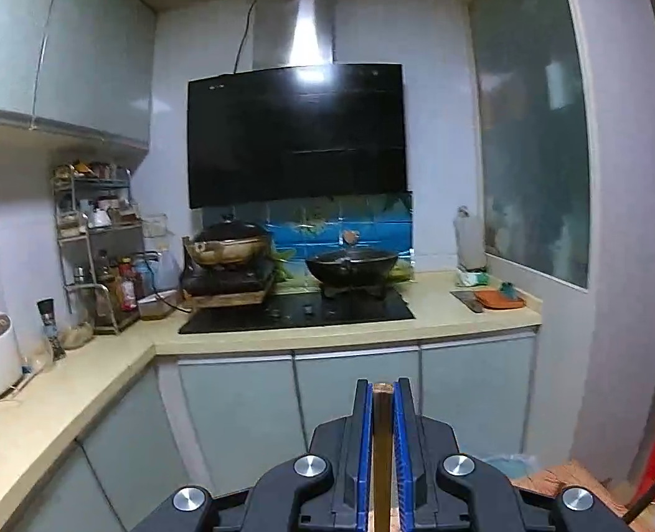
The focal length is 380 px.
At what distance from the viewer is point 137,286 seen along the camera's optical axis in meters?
1.364

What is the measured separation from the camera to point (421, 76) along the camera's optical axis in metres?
1.459

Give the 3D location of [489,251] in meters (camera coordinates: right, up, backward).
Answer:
(0.659, 0.068, -1.478)

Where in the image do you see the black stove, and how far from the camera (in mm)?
(297, 315), 1224 mm

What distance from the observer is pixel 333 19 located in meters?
1.381

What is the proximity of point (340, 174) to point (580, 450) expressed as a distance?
1239mm

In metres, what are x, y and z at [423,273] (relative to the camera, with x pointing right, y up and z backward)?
(0.404, -0.031, -1.596)

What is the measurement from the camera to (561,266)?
0.926m

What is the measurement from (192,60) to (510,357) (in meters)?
1.710

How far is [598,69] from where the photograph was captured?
0.661 meters

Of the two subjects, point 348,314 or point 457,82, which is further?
point 457,82

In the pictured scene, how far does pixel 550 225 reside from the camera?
98.2cm

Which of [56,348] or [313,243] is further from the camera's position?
[313,243]

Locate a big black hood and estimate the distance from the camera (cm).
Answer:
(297, 134), 138.4 cm

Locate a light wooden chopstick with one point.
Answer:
(381,514)

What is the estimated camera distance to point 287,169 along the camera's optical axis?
4.626 ft

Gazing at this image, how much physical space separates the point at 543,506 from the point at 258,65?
1597mm

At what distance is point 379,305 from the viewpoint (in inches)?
49.85

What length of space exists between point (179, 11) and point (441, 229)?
1.585 metres

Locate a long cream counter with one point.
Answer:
(36, 415)

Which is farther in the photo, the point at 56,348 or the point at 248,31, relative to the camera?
the point at 248,31
